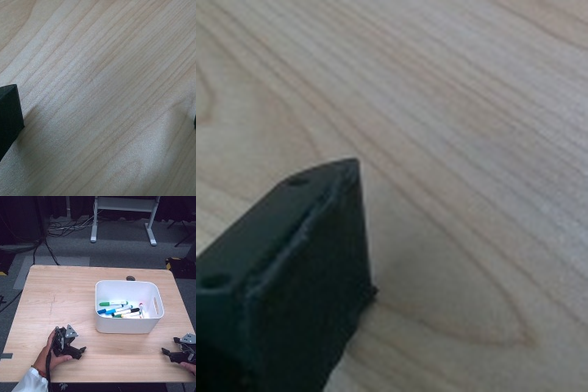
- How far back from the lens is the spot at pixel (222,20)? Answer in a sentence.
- It's 0.140 m away.
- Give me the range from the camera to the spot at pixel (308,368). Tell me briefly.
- Estimated at 0.077 m.
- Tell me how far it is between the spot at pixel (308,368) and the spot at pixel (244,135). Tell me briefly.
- Around 0.061 m, point to point.
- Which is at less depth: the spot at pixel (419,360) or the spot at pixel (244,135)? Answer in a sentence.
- The spot at pixel (419,360) is nearer the lens.
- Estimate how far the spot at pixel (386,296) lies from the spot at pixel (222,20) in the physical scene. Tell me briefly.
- Somewhere around 0.074 m.
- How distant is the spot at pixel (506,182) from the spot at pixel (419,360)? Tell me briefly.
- Roughly 0.034 m.
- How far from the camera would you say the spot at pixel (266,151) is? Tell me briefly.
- About 0.123 m.
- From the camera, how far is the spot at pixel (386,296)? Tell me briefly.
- Close to 0.105 m.
